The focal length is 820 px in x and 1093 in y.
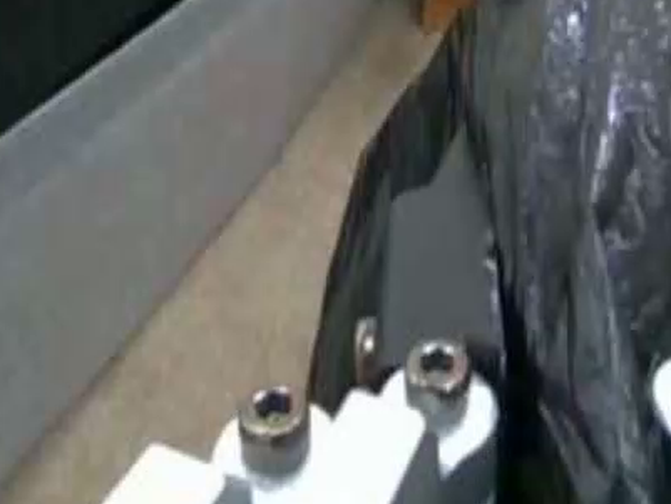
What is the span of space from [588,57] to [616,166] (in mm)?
15

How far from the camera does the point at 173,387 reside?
2.305ft

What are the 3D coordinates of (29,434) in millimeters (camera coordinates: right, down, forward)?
(-219, 98, 634)

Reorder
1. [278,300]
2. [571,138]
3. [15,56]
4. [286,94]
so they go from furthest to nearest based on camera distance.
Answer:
[286,94] > [278,300] > [15,56] > [571,138]

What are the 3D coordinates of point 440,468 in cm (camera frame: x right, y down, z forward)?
(1.2, 1.8, 8.9)

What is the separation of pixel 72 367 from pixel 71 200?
11.3 centimetres

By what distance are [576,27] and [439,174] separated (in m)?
0.026

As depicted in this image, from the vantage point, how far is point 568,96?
0.106 m

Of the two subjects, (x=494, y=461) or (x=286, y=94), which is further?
(x=286, y=94)

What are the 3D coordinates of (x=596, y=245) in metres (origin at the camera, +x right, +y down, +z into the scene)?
(0.032, -0.001, 0.096)

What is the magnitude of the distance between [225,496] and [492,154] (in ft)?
0.173

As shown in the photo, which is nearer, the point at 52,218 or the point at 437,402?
the point at 437,402

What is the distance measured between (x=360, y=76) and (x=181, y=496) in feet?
3.165

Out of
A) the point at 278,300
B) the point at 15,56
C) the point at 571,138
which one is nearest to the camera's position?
the point at 571,138

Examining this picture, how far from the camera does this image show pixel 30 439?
63.8 cm

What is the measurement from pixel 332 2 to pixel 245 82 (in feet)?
0.661

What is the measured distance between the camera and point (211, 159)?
0.761m

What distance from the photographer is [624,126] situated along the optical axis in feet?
0.330

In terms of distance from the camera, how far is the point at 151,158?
26.42 inches

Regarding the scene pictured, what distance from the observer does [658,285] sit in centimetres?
9.5

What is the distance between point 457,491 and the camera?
0.090 metres

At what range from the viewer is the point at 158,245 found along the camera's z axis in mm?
720

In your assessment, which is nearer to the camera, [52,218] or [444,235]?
[444,235]
